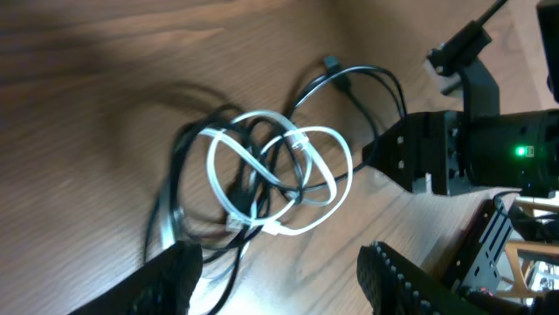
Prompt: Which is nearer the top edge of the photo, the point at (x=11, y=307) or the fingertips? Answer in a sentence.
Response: The fingertips are nearer the top of the photo than the point at (x=11, y=307).

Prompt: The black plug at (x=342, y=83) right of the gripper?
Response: Yes.

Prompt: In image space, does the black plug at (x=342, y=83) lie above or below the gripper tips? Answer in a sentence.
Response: The black plug at (x=342, y=83) appears above the gripper tips in the image.

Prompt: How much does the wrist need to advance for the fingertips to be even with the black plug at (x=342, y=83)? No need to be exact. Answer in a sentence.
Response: The axial distance from the jaws to the black plug at (x=342, y=83) is 25 centimeters.

